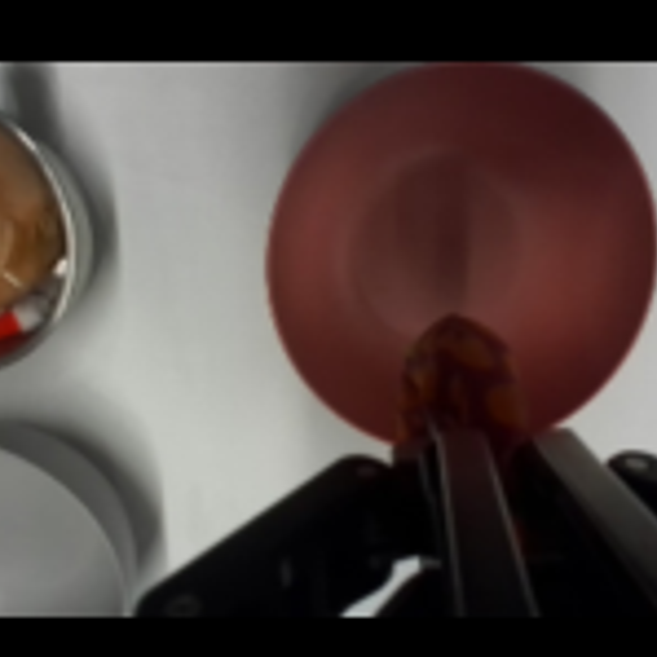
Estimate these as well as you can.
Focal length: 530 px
**How far apart are the surface at (24, 385) and the pink bowl @ (465, 244) in real space, point to point?**
I'd say 26.2 cm.

**What's the camera depth reading for the pink bowl @ (465, 244)?**
Approximately 28.9 cm.

**What distance is the small metal bowl @ (81, 240) from the camera at?**
That's 26.3 cm.

**How far away does the surface at (279, 169) sit from the point where this was shot?**
That's 28.6 cm.

